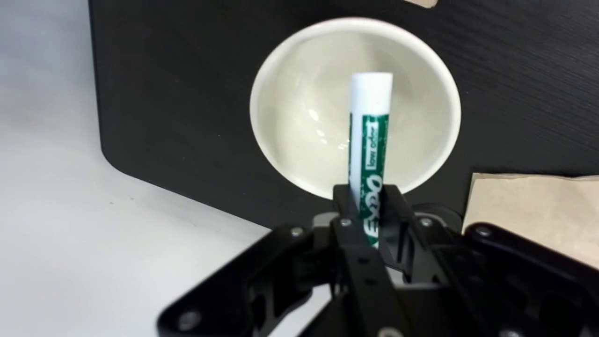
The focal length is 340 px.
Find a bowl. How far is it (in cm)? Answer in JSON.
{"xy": [290, 131], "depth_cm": 24.1}
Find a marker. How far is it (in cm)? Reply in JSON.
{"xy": [369, 150], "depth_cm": 15.1}
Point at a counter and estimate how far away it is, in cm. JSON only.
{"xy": [187, 117], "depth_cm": 30.6}
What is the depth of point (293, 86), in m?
0.24
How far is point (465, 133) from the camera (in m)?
0.27
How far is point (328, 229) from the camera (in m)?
0.13
